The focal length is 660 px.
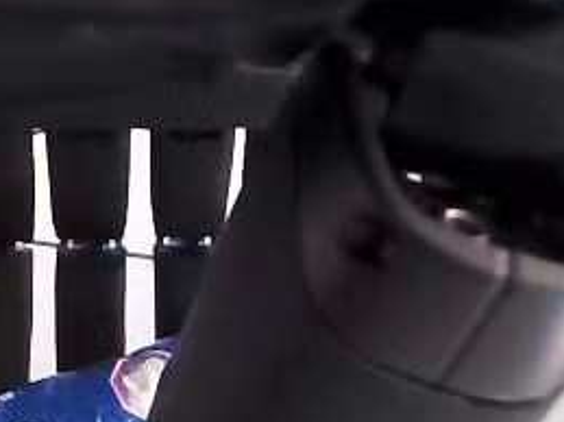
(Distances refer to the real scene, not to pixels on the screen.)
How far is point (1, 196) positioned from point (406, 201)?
0.100 m

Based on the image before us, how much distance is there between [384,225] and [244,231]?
1.4 cm

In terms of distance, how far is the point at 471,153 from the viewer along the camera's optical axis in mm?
58

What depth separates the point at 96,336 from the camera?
0.129 m

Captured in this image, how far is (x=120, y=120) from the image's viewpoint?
10.2 cm

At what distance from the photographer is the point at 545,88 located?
0.056 m

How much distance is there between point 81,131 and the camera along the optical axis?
0.130 meters

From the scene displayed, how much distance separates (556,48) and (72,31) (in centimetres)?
3.7

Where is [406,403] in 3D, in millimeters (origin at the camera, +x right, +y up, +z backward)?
(10, -16, -54)

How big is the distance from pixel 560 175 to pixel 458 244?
0.015 m

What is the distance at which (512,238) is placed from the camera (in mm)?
58

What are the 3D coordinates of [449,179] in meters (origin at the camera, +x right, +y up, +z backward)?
(0.013, 0.002, -0.058)

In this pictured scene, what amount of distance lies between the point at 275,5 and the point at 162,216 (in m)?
0.100

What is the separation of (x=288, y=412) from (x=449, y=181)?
23 millimetres

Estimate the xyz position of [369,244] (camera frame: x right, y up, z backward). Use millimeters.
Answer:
(6, -3, -50)

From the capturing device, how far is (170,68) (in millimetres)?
71

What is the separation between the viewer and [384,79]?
0.182ft

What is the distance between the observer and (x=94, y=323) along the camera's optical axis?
0.428 feet
